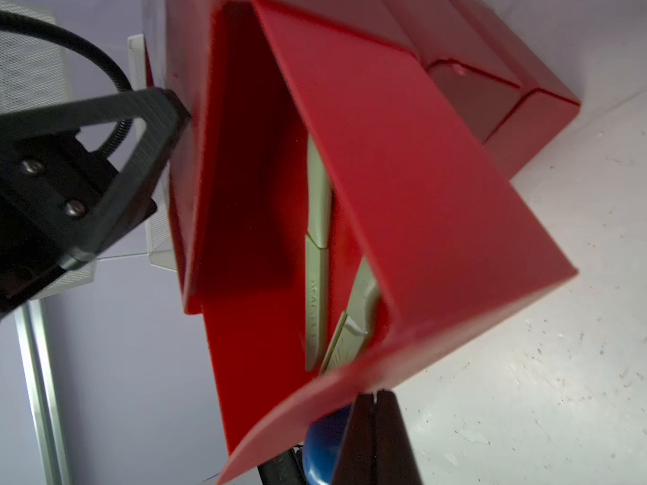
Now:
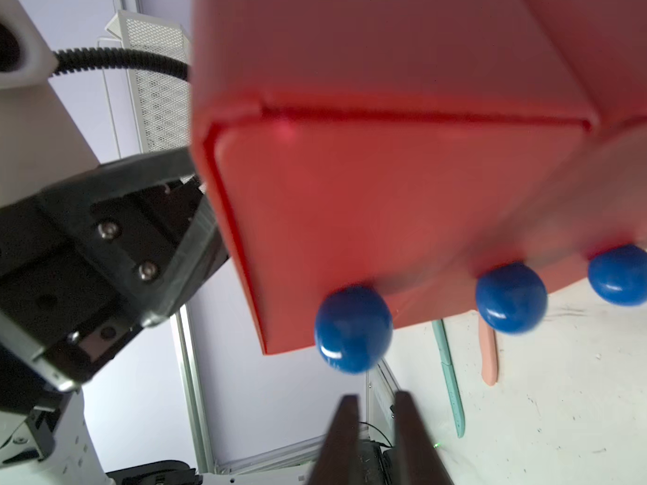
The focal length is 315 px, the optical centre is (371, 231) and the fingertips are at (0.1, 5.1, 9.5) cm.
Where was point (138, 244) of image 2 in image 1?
[64, 184]
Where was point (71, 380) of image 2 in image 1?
out of view
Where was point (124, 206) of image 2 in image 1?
[47, 149]
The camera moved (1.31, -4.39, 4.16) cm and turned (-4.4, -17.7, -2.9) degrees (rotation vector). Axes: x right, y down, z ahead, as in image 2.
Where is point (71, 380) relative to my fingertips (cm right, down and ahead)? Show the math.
In image 1: out of view, so can't triangulate
Depth: about 12.8 cm
Right of the camera: about -12.2 cm
Down from the camera: about 5.7 cm
Offset = (right, down, depth) - fingertips = (-12.2, 5.7, 12.8) - (0.1, 5.1, 9.5) = (-12.3, 0.6, 3.3) cm
Would the fingertips close on that exact spot? no
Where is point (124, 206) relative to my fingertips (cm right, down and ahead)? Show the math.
In image 1: (47, 149)
Lens distortion: small
Corrected for the turn = (47, 149) rotated by (4.4, 17.7, 2.9) degrees = (202, 132)
Parallax in x = 202 - 124 = 78 px
Pixels from centre = 202 - 371 = -169 px
Depth = (focal length * move right - pixels from centre * move ahead) / parallax = (315 * 1.31 - (-169) * 4.16) / 78 = (412.65 - (-703.04)) / 78 = 1115.69 / 78 = 14.3 cm
Right of the camera = (x - centre x) * depth / focal length = (124 - 371) * 14.3 / 315 = -11.2 cm
Down from the camera = (y - centre y) * depth / focal length = (206 - 231) * 14.3 / 315 = -1.1 cm
Offset = (right, down, depth) - fingertips = (-11.2, -1.1, 14.3) - (0.1, 5.1, 9.5) = (-11.3, -6.2, 4.8) cm
Would the fingertips close on that exact spot? no
